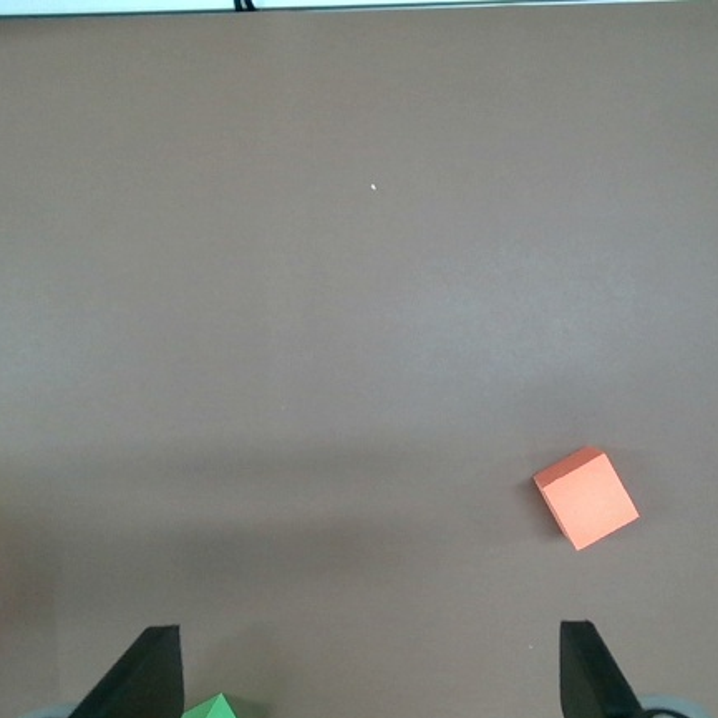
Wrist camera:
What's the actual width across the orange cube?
2.5 inches.
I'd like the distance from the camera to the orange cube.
21.2 inches.
